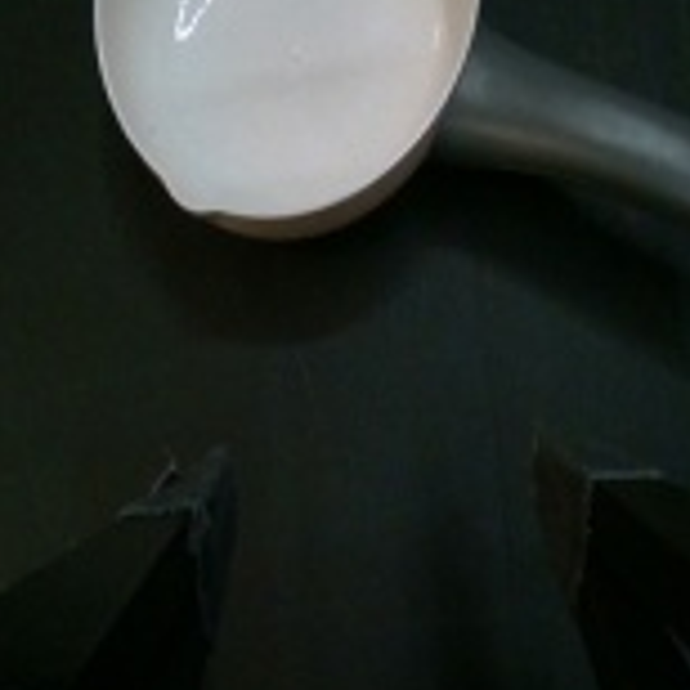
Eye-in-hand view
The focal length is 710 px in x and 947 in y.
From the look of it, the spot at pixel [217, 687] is 7.0 inches from the camera.
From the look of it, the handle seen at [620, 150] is 6.9 inches from the camera.
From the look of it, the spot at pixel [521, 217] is 8.0 inches from the camera.
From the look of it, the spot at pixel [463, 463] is 7.3 inches from the camera.
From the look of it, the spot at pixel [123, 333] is 8.1 inches from the camera.
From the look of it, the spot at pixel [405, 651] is 6.9 inches from the camera.
